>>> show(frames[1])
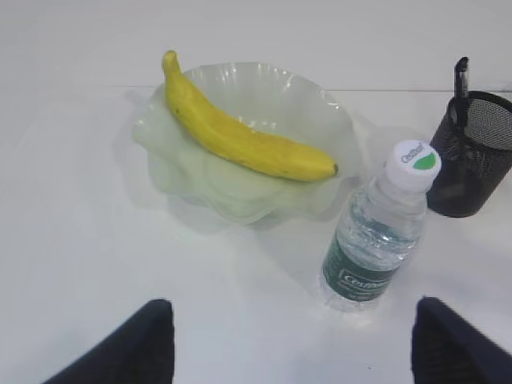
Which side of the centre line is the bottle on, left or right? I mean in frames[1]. right
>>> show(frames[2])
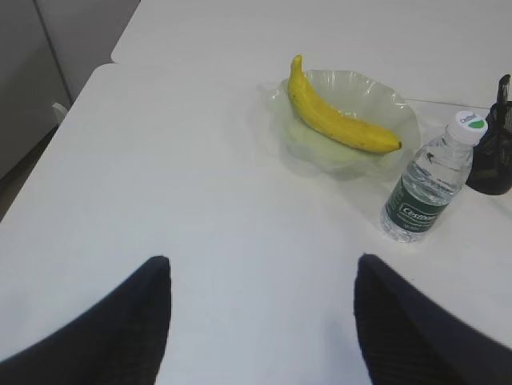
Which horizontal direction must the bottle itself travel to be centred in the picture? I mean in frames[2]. left
